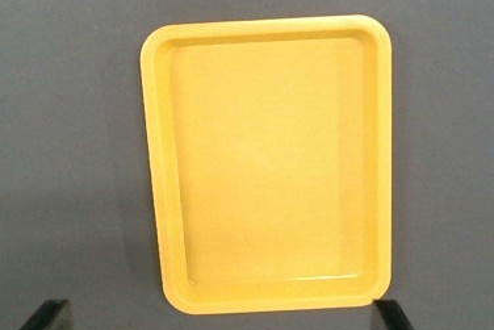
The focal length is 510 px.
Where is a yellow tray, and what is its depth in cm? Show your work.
Location: (269, 111)
Opposite edges: (263, 20), (279, 309)
Size in pixels = √((279 − 263)² + (309 − 20)²) = 289 px
Physical size ≈ 33.3 cm
Depth = focal length × physical size ÷ size in pixels = 510 × 33.3 ÷ 289 = 58.8 cm
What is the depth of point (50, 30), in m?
0.564
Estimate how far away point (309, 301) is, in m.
0.600
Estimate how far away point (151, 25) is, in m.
0.560
